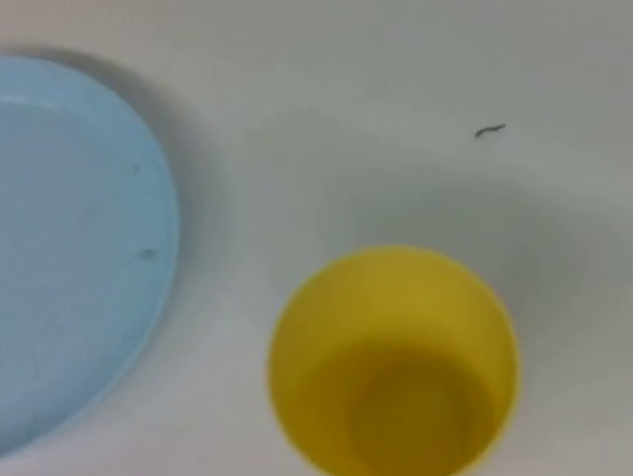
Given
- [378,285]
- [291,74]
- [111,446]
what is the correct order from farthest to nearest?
[291,74]
[111,446]
[378,285]

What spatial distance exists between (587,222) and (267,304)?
0.431 ft

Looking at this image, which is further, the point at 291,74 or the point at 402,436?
the point at 291,74

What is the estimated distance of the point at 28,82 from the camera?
442 millimetres

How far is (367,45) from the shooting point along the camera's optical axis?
1.419ft

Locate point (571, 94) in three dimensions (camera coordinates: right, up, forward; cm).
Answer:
(10.7, 6.1, 40.6)

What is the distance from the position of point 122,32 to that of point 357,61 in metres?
0.111

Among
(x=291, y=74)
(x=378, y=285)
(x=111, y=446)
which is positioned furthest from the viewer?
(x=291, y=74)

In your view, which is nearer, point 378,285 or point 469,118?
point 378,285

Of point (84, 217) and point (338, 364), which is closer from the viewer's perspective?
point (338, 364)

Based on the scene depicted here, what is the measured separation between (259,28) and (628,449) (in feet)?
0.794

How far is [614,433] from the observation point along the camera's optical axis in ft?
1.141

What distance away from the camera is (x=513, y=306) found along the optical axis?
14.70 inches

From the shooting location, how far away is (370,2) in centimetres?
44.1

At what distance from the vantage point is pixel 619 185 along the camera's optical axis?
0.385 meters

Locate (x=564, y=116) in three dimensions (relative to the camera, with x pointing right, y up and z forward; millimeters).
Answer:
(104, 51, 402)

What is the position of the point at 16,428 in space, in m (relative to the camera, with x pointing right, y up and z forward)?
(-0.115, -0.074, 0.383)

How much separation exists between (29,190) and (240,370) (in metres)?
0.125

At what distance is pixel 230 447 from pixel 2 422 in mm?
91

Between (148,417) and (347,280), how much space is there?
0.367 ft

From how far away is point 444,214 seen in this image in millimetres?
393

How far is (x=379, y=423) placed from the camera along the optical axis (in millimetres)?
362

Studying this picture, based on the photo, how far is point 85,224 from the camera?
41.2cm
